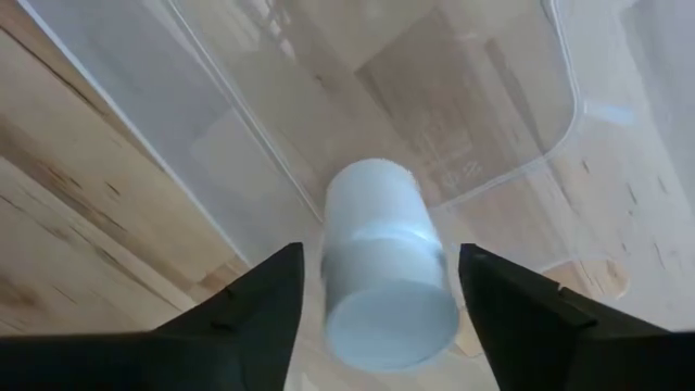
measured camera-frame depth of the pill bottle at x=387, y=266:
8.9 cm
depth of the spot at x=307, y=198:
15.6 cm
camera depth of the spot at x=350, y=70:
13.2 cm
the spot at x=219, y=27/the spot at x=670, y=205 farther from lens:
the spot at x=670, y=205
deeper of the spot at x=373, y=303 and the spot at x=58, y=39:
the spot at x=58, y=39
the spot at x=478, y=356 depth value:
20.7 cm
